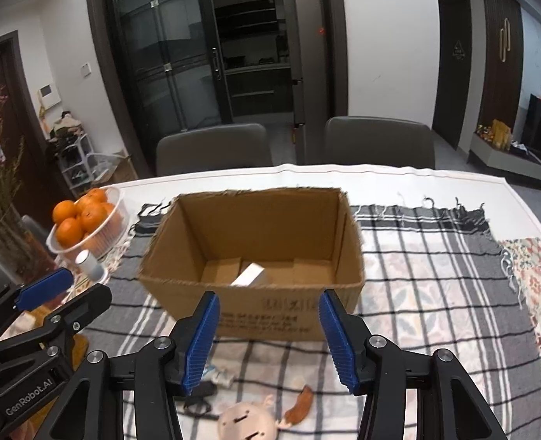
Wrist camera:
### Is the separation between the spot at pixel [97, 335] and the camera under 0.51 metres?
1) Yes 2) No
1

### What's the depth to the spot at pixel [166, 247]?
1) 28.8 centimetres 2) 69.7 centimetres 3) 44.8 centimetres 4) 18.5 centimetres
1

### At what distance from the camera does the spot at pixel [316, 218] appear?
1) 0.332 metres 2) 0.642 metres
1

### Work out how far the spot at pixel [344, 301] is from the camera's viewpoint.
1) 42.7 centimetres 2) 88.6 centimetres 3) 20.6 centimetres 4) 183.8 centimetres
3

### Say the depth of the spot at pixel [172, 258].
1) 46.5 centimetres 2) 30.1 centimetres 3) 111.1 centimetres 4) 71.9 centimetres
2

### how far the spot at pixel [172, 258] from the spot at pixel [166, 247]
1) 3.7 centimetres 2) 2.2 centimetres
2

